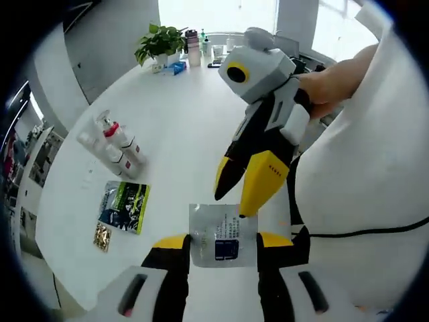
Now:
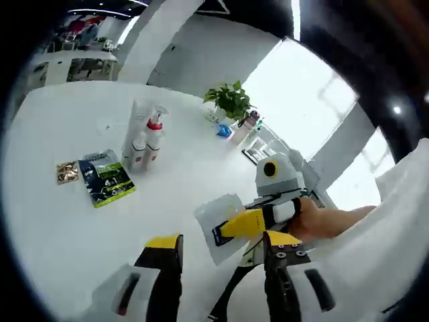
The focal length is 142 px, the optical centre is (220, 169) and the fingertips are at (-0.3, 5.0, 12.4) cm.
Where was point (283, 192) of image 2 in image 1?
[275, 90]
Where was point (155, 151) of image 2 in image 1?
[133, 143]
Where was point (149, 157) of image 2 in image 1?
[133, 153]
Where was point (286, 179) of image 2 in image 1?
[265, 75]
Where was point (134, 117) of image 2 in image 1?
[91, 147]
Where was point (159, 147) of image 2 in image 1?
[132, 138]
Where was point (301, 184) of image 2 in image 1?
[289, 69]
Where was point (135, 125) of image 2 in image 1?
[98, 148]
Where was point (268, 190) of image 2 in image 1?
[254, 95]
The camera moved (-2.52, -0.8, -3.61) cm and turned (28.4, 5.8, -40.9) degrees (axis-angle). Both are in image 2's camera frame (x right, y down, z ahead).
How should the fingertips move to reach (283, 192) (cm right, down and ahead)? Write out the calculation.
Same point in image 1: (275, 90)
Lens distortion: too large to triangulate
Estimated depth ≈ 18.4 cm
Right of the camera ≈ 8.9 cm
Down from the camera ≈ 3.2 cm
Offset = (right, down, depth) - fingertips = (8.9, 3.2, 18.4) - (-0.3, 5.0, 12.4) = (9.2, -1.8, 6.0) cm
If I closed now, would that point be between the fingertips? no
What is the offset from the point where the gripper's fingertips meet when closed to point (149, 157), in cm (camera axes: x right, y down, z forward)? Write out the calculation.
Same point in image 1: (133, 153)
Lens distortion: noticeable, but triangulation still works here
With the camera's turn undone = (133, 153) rotated by (-28.4, -5.8, 40.9) degrees = (126, 159)
Parallax in x = 126 - 149 = -23 px
Pixels from centre = 126 - 220 = -94 px
Depth = (focal length · move right - pixels from centre · move ahead) / parallax = (142 · (-2.52) - (-94) · (-3.61)) / (-23) = (-357.84 - 339.34) / (-23) = -697.18 / (-23) = 30.3 cm
Right of the camera ≈ -16.8 cm
Down from the camera ≈ -3.0 cm
Offset = (right, down, depth) - fingertips = (-16.8, -3.0, 30.3) - (-0.3, 5.0, 12.4) = (-16.5, -8.0, 17.9) cm
If I closed now, would that point be between the fingertips? no
